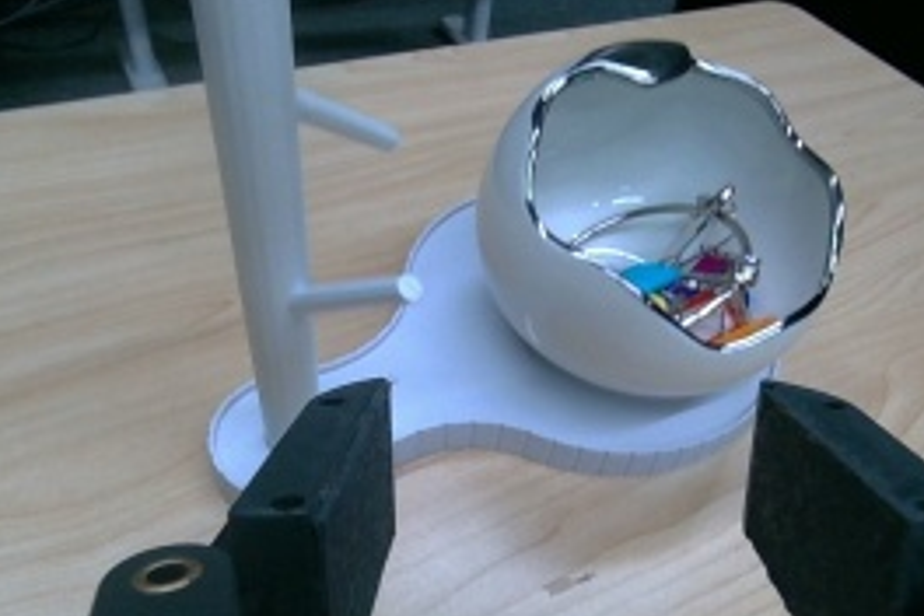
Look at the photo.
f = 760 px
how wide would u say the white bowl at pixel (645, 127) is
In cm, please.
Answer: About 12.7cm.
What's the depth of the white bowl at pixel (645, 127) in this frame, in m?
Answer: About 0.315m from the camera.
